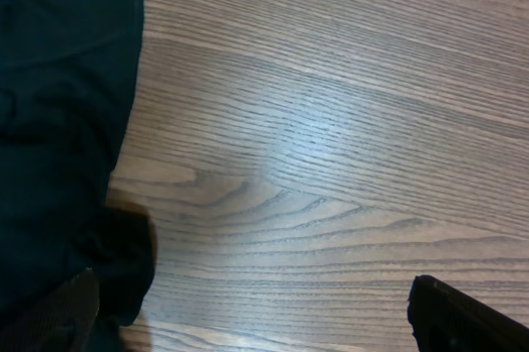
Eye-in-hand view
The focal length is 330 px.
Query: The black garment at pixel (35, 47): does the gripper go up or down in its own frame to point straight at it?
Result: You'd move up.
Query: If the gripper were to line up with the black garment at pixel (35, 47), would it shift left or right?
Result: My answer: left.
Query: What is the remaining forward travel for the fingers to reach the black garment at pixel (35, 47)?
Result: Approx. 15 cm.
